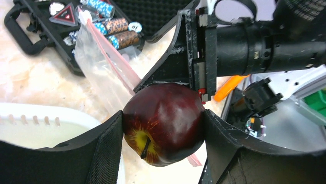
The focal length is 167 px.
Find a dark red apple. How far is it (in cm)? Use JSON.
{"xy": [163, 122], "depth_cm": 11.6}
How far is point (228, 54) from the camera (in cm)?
16.7
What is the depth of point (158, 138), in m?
0.12
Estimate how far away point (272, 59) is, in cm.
16.4
